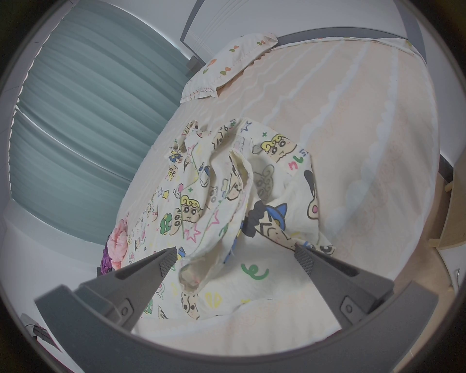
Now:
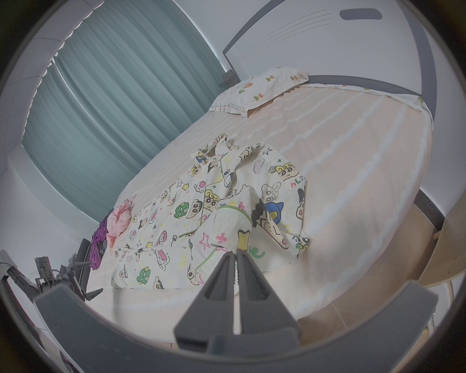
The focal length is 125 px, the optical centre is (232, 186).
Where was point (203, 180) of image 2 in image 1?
[180, 182]
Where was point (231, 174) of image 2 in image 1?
[205, 168]
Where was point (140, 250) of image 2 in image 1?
hidden
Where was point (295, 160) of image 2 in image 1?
[287, 128]
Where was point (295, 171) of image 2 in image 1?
[290, 144]
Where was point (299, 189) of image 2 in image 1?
[306, 172]
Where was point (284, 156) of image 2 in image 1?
[270, 127]
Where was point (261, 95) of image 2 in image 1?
[228, 69]
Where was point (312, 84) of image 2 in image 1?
[284, 45]
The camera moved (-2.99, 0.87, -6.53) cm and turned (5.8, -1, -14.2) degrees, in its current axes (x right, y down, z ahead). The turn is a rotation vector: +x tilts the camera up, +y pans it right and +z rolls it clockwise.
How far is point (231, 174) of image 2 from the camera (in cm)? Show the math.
Match in image 1: (205, 168)
Lens distortion: small
Corrected for the turn = (205, 168) rotated by (-5.8, 1, 14.2) degrees = (211, 175)
Parallax in x = 211 − 231 = -20 px
Pixels from centre = 211 − 232 = -21 px
Depth = (focal length × move right − pixels from centre × move ahead) ÷ parallax = (125 × (-2.99) − (-21) × (-6.53)) ÷ (-20) = (-373.75 − 137.13) ÷ (-20) = -510.88 ÷ (-20) = 25.5 cm
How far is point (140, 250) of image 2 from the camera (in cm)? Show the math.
Match in image 1: hidden, so can't triangulate
Depth by eye ≈ 27.0 cm
